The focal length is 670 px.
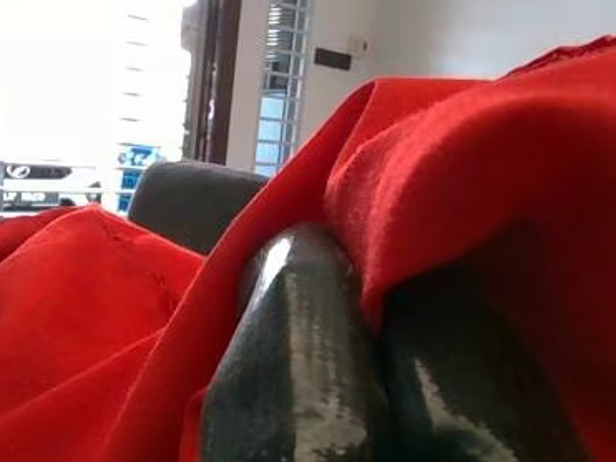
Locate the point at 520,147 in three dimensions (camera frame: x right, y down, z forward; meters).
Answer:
(0.020, -0.008, 0.064)

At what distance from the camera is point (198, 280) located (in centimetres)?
9.9

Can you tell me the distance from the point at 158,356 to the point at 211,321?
0.035 ft

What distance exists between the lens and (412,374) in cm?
5.9

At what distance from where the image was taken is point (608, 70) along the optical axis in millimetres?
66

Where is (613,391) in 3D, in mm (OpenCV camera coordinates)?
(37, 20, 83)

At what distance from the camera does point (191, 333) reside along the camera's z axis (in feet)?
0.314

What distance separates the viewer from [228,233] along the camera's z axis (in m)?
0.100

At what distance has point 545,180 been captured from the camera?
6.5 centimetres

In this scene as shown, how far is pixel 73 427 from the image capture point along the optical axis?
119 mm

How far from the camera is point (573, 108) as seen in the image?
0.063 m

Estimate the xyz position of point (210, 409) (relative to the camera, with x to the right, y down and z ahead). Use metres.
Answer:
(-0.009, 0.017, 0.062)

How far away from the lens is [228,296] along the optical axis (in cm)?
9.5
